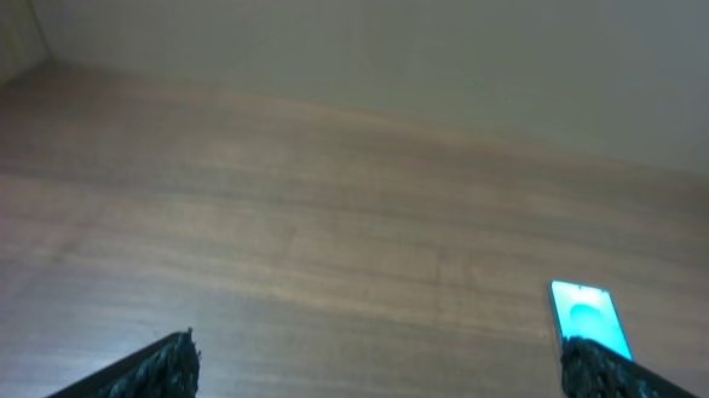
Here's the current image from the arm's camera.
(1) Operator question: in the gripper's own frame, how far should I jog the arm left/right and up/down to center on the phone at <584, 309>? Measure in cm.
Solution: Shift 20.8 centimeters right and 19.6 centimeters down.
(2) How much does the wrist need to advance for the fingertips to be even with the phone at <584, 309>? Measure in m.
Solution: It's 0.258 meters.
